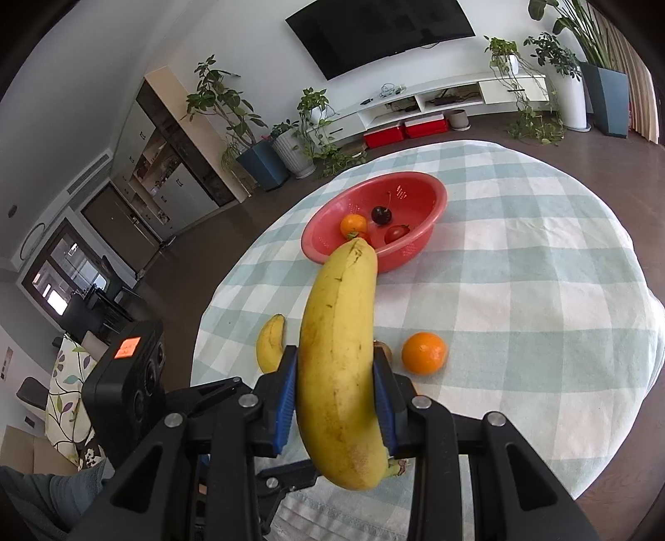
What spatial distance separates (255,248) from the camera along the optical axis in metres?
0.547

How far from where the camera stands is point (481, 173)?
352 millimetres

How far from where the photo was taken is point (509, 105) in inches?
54.37

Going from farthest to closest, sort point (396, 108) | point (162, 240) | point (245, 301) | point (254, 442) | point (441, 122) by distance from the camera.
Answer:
point (162, 240), point (396, 108), point (441, 122), point (245, 301), point (254, 442)

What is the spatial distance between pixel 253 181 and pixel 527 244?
3.216m

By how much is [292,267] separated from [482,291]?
0.293 metres

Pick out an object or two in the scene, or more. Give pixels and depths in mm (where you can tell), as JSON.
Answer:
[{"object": "low white cabinet", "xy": [437, 97], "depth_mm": 1598}, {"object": "held banana", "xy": [338, 366], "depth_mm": 94}, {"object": "red bowl", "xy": [398, 256]}]

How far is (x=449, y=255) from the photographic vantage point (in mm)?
273

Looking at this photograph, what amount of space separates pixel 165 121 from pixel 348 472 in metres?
3.825

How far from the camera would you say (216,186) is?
122.24 inches

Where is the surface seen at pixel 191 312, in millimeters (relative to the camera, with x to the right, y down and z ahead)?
(-1119, 317, 1783)

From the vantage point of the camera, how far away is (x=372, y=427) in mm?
89

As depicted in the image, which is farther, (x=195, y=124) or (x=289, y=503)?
(x=195, y=124)

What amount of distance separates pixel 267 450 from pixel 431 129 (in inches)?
87.25

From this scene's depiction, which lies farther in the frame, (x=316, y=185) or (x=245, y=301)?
(x=316, y=185)

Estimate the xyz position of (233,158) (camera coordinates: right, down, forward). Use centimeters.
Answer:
(-116.3, -134.5, 267.3)

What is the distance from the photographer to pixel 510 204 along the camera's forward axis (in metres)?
0.276

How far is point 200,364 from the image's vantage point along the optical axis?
1.167 feet
